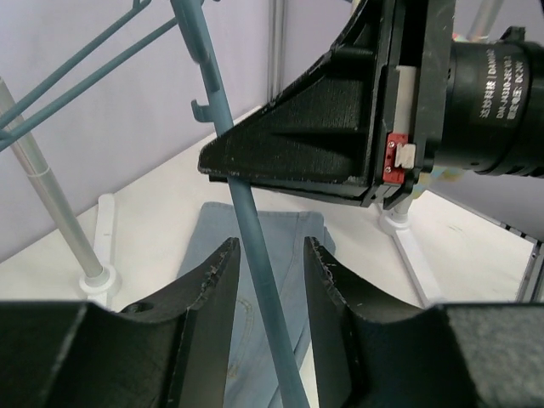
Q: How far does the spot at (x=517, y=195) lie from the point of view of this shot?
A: 26.1 in
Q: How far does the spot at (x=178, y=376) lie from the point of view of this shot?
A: 2.4 in
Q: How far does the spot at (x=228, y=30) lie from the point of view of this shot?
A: 28.0 in
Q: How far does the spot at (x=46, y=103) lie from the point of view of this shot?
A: 19.2 in
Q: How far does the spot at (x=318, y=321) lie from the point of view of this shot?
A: 4.1 in
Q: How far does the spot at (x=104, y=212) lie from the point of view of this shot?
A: 24.5 in
